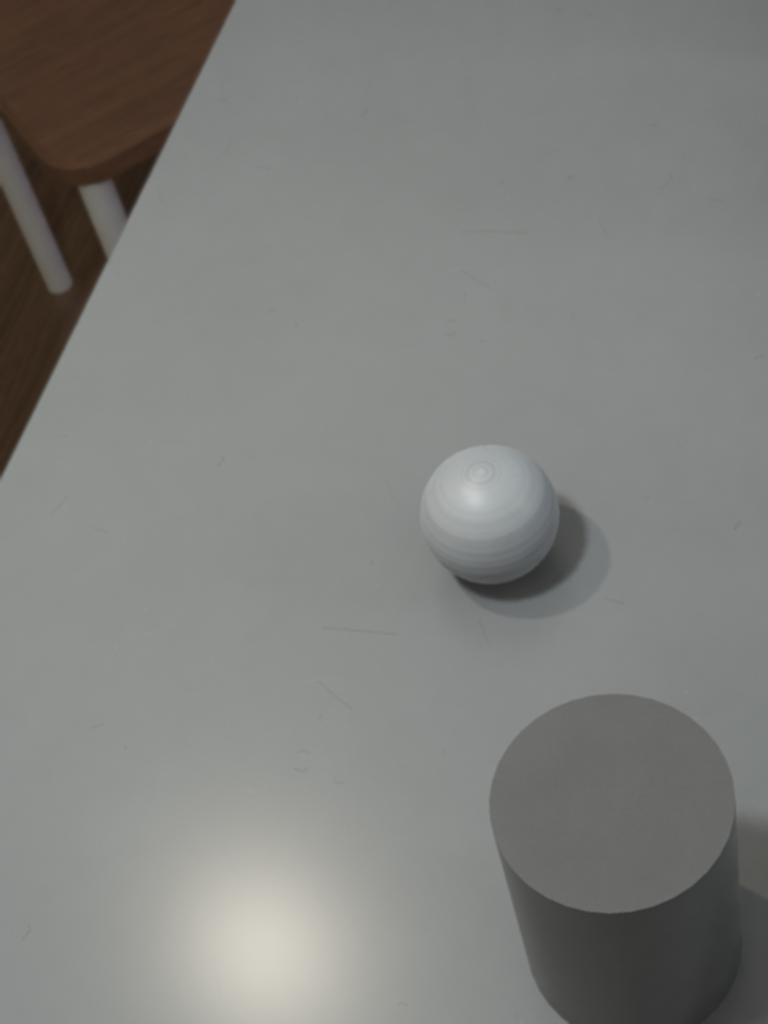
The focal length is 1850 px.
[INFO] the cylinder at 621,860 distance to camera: 42.9 cm
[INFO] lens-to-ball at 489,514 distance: 54.9 cm
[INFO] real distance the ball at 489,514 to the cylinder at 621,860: 14.6 cm
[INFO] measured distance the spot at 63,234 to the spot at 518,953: 172.8 cm
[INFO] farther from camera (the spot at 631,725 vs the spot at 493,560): The spot at 493,560
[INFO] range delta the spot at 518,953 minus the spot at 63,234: -162.2 cm
